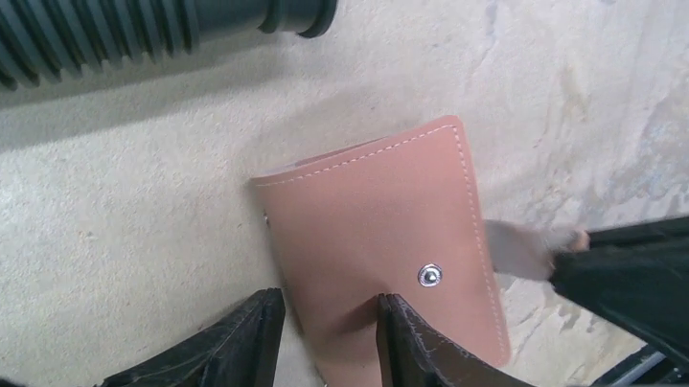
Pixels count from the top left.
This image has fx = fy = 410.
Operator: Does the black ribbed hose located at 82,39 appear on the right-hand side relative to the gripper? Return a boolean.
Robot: false
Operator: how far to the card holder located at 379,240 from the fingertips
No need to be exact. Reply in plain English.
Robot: The straight-line distance between the gripper tips and the card holder located at 379,240 is 3 centimetres.
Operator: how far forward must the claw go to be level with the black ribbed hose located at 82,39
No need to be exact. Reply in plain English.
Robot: Projected onto the approach axis, the distance from the fingertips to the black ribbed hose located at 82,39 comes to 1 centimetre.
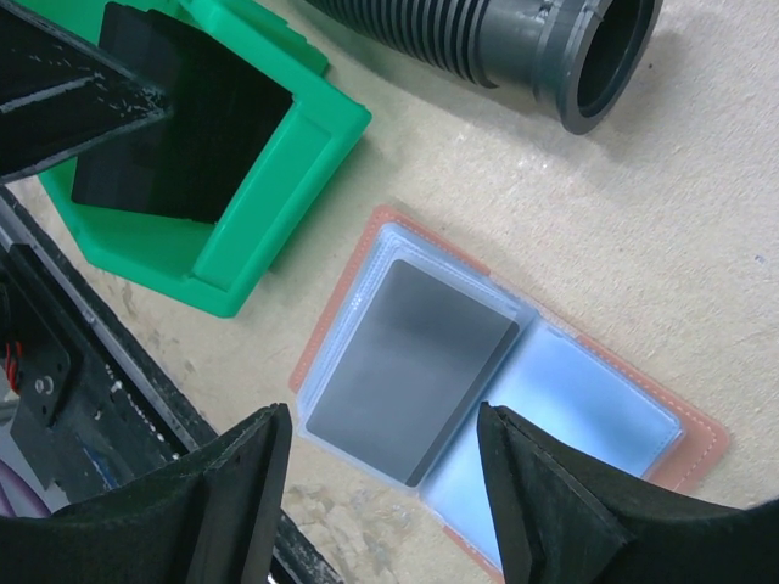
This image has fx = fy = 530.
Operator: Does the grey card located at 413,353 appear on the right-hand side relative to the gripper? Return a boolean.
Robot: true
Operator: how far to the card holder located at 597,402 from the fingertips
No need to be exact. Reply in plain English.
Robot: The straight-line distance between the gripper tips and the card holder located at 597,402 is 8 centimetres.
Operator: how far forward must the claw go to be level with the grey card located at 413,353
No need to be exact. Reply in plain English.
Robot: Projected onto the approach axis, the distance from the fingertips to the grey card located at 413,353 comes to 5 centimetres.
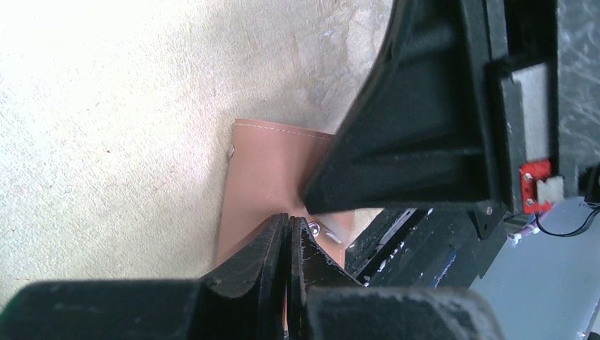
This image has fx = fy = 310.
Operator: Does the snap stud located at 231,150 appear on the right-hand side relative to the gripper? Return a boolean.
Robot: false
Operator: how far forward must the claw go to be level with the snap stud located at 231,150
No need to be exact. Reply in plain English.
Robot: Projected onto the approach axis, the distance from the fingertips to the snap stud located at 231,150 comes to 3 centimetres.
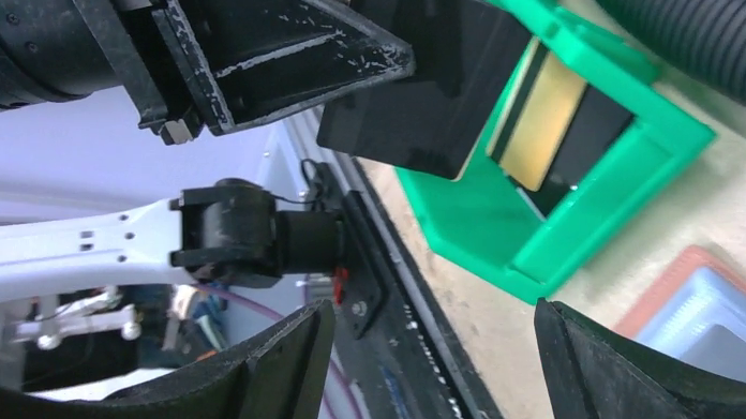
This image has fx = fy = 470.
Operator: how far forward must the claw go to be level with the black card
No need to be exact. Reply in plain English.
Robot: Projected onto the approach axis, the distance from the fingertips to the black card comes to 10 centimetres.
